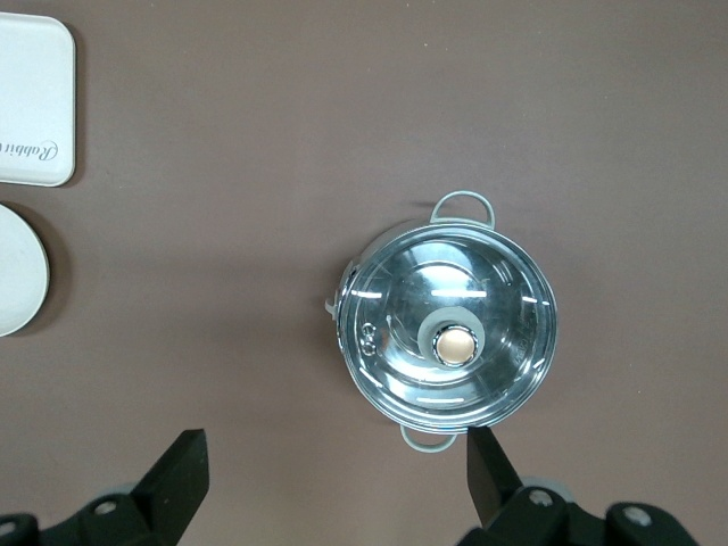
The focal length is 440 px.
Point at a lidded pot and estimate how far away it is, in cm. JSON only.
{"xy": [449, 340], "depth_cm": 43.6}
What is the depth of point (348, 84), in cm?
58.2
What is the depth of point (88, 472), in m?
0.67
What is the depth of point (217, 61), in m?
0.58
